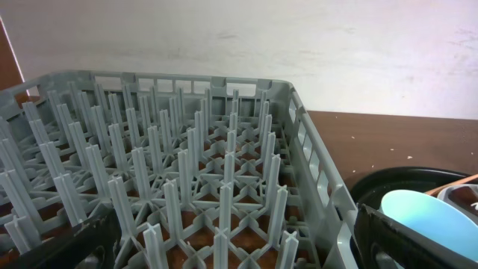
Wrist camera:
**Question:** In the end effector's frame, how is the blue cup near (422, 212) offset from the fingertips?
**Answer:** 18.4 cm right / 10.3 cm down / 11.1 cm forward

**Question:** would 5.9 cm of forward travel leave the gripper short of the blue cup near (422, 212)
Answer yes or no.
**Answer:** Yes

